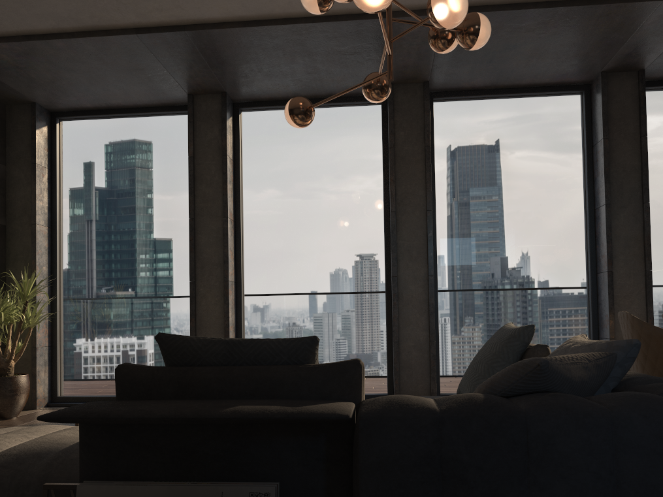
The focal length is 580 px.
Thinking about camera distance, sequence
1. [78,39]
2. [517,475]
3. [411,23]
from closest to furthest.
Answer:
[517,475] → [411,23] → [78,39]

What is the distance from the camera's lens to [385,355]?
552 centimetres

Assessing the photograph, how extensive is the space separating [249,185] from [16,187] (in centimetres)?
229

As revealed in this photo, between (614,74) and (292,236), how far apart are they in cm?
330

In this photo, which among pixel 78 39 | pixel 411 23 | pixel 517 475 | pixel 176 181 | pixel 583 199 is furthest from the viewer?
pixel 176 181

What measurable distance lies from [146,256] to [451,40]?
3.71 metres

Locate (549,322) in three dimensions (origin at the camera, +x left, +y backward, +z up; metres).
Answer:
(-2.06, -5.42, -0.70)

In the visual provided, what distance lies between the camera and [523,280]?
18.0ft

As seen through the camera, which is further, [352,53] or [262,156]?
[262,156]

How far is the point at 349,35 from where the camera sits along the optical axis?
4628mm

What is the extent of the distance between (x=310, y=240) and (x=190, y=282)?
1.23m

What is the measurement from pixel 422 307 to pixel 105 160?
354 centimetres

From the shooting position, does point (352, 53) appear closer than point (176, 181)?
Yes

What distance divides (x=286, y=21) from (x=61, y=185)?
308cm

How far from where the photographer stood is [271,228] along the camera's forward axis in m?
5.77

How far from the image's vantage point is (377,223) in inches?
224

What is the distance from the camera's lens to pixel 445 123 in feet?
18.8

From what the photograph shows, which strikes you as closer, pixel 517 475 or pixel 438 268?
pixel 517 475

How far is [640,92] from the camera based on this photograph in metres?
5.31

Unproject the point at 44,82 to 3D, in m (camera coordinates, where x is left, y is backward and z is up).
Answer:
(2.59, -5.38, 1.49)

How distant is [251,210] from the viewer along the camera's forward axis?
5.81 m

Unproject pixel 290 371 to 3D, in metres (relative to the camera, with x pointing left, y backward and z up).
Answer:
(0.12, -1.71, -0.37)

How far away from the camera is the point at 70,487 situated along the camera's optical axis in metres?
1.61
